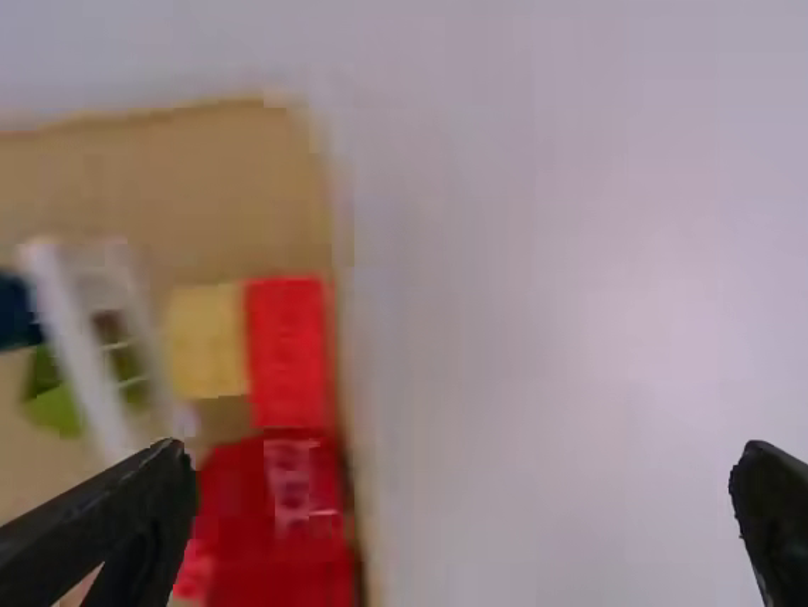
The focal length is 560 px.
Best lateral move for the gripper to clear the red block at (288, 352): right.
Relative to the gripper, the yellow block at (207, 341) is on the left.
